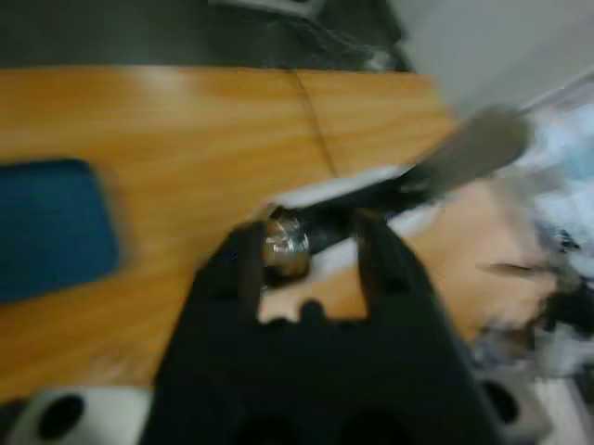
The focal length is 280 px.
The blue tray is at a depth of 333 mm.
